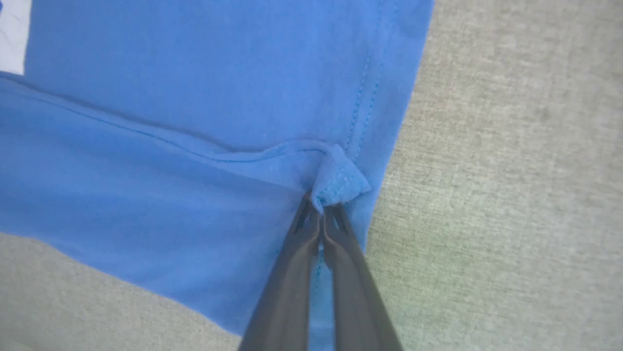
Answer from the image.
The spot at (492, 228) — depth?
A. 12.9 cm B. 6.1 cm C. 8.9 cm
C

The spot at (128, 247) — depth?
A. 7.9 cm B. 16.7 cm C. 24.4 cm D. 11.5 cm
D

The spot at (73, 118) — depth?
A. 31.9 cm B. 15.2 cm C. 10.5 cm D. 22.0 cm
C

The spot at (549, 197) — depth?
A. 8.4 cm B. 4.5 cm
A

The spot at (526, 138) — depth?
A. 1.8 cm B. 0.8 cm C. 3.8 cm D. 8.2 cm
D

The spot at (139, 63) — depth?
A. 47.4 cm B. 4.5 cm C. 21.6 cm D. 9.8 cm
D

